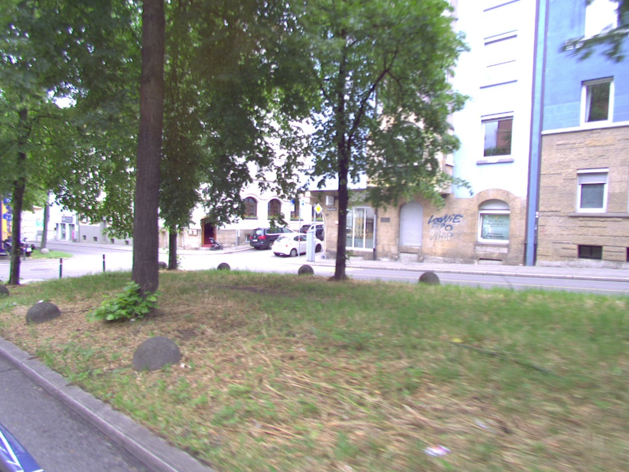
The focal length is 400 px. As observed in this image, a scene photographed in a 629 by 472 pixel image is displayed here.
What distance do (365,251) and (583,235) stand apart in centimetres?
1024

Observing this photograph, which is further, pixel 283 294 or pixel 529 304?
pixel 283 294

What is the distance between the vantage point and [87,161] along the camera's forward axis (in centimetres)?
1240

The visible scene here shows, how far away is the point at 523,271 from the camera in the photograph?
1482 centimetres

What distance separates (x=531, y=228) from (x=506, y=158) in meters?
3.07

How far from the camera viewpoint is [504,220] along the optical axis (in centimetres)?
1749

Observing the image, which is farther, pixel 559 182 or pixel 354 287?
pixel 559 182

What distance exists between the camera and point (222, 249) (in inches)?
1284

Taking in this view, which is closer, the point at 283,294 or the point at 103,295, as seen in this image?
the point at 283,294

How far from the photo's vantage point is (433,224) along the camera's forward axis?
19.1 m

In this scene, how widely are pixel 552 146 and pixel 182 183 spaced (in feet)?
46.5

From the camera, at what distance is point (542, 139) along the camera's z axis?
15905 mm

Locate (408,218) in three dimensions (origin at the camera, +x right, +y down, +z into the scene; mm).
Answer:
(4729, -843, 20275)

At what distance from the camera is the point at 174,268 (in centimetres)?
2041

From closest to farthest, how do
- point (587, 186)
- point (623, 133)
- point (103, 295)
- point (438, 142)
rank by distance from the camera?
point (438, 142), point (103, 295), point (623, 133), point (587, 186)

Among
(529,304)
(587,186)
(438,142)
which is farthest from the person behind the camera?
(587,186)

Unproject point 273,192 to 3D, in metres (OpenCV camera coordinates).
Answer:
(-1.00, -1.03, 9.79)

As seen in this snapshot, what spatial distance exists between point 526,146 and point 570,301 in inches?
468

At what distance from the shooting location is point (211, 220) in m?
8.24

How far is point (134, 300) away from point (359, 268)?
40.3ft

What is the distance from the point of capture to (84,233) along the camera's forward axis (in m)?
49.8

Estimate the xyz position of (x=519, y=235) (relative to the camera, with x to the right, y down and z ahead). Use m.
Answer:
(8.44, -0.02, 16.53)

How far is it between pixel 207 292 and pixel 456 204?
13.5 metres
